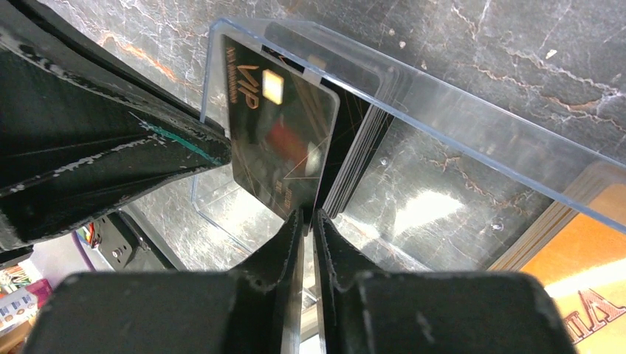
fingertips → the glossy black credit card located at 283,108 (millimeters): 53
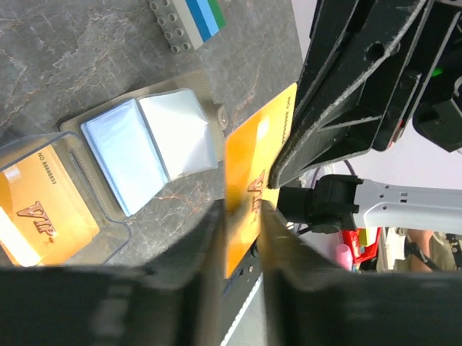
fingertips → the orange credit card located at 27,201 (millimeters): 166
